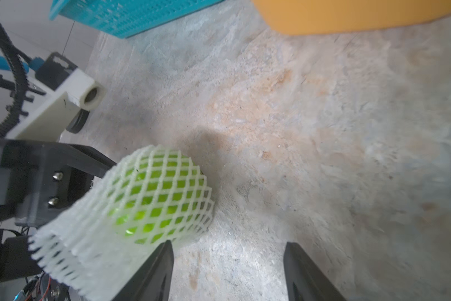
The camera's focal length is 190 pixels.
(1) If the photo were flipped horizontally, which side would the yellow bin at pixel (305, 0) be on, right or left?
Solution: Left.
(2) With sorted(objs, key=lambda o: o.x), would the yellow bin at pixel (305, 0) appear before or after a detection at the image's centre column?
Solution: After.
(3) If something struck the blue basket at pixel (122, 0) on its right as seen in the photo, would the blue basket at pixel (122, 0) move toward the middle or the edge of the frame?
Solution: The edge.
